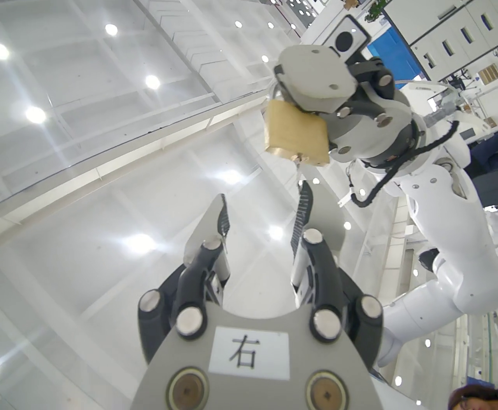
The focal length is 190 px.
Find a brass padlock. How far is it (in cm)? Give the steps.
Position in the image: (294, 134)
Opposite edges: (265, 124), (328, 142)
Span in pixels = sqrt((328 - 265)^2 + (142 - 124)^2) = 66 px
Physical span ≈ 4.1 cm
Distance = focal length * physical span / span in pixels = 190 * 4.1 / 66 = 11.8 cm
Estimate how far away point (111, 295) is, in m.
2.808
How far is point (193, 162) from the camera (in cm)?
408.7
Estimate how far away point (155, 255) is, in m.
3.404
